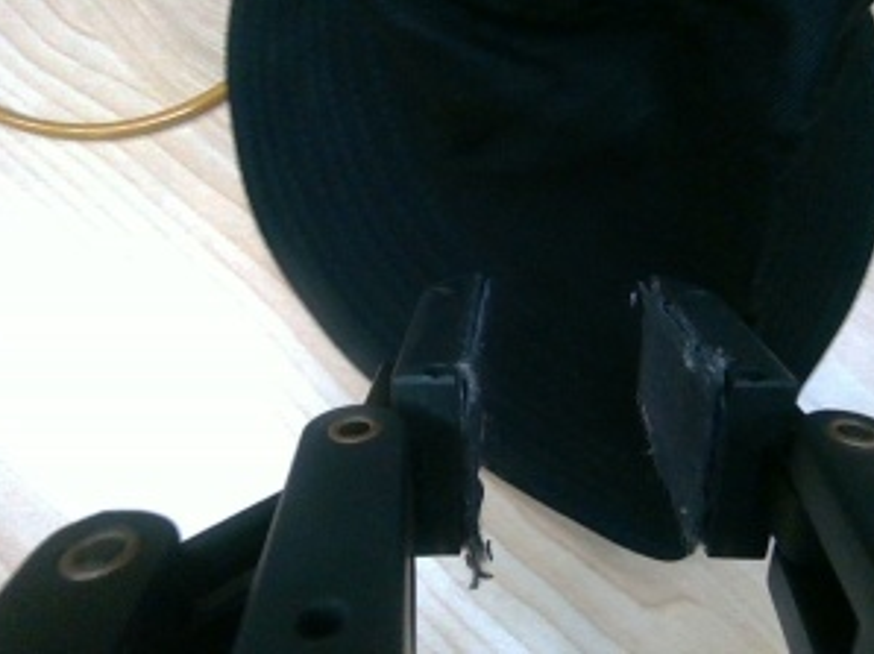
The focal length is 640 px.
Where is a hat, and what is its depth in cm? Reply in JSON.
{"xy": [467, 86], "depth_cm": 13.8}
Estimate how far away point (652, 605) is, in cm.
21.1
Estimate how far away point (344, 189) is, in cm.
22.1
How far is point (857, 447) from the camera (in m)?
0.067
